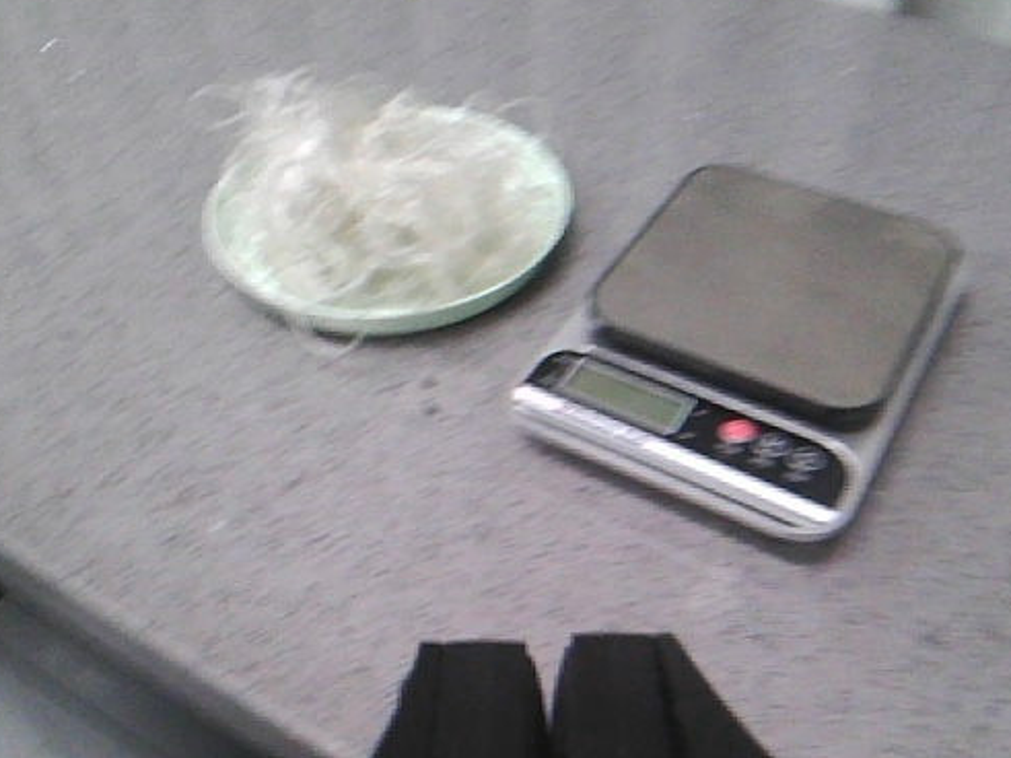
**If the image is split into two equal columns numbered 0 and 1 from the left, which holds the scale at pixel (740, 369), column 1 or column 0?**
column 1

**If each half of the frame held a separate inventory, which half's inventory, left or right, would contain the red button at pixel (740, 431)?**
right

